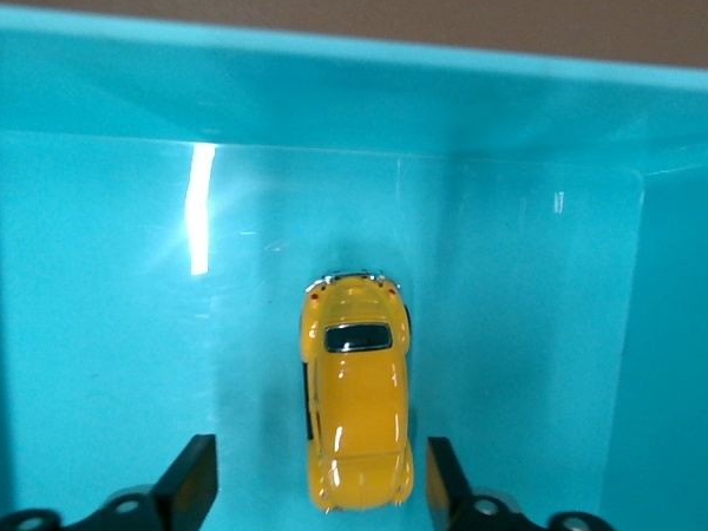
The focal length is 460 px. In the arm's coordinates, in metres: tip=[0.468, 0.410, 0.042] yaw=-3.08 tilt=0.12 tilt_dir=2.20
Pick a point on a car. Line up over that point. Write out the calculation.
Car: pixel (355, 394)
Spot straight below the gripper: (321, 440)
Gap right in the image ≈ 0.013 m
Gap up in the image ≈ 0.018 m
Image right, in the arm's axes = (cos(yaw), sin(yaw)) = (cos(-3.08), sin(-3.08)) = (-0.998, -0.062)
Image up, in the arm's axes = (-sin(yaw), cos(yaw)) = (0.062, -0.998)
Move = gap right × image right + gap up × image up = 0.013 × (-0.998, -0.062) + 0.018 × (0.062, -0.998) = (-0.012, -0.019) m
Target = tip + move = (0.468, 0.410) + (-0.012, -0.019) = (0.456, 0.391) m
Distance to move = √((-0.012)² + (-0.019)²) = 0.022 m
Lined up already (within 0.02 m)? 0.022 ≥ 0.02, so no
